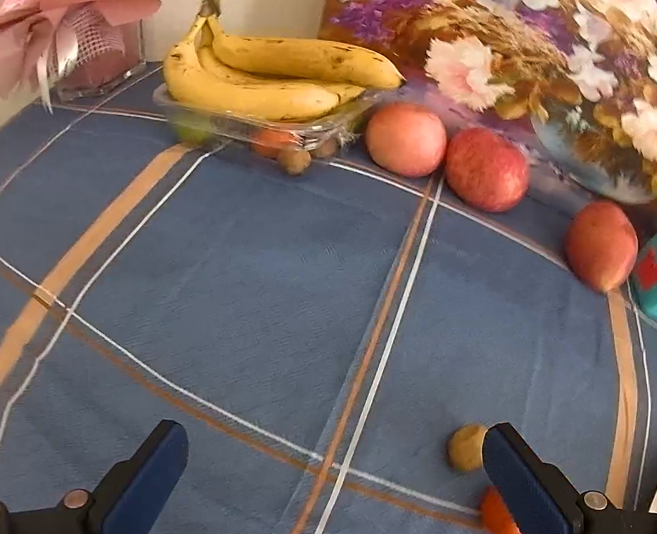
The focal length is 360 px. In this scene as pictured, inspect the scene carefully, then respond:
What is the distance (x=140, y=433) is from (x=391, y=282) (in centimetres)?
17.7

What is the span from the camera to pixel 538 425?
0.178 m

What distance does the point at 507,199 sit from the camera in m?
0.272

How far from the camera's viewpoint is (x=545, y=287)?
24.6 centimetres

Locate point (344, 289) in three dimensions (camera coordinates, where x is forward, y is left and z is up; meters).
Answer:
(0.222, -0.010, -0.014)

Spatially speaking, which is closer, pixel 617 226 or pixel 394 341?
pixel 394 341

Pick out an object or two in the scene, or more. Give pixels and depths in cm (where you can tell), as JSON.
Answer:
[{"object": "orange", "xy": [497, 512]}, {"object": "brown fruit", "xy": [465, 448], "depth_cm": 15.5}]

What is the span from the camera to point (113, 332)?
0.186 m

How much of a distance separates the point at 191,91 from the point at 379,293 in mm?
221

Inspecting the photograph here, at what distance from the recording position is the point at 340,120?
0.841 ft

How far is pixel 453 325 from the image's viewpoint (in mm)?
214

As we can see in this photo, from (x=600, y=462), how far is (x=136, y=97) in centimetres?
59.2

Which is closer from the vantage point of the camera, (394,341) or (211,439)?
(211,439)

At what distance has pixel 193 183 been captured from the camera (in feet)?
0.885

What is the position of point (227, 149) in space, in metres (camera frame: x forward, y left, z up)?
(0.291, 0.088, 0.105)

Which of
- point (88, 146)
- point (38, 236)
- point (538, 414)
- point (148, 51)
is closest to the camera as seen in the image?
point (538, 414)

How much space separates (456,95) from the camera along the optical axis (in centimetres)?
30.0

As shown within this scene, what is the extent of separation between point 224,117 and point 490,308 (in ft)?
0.813
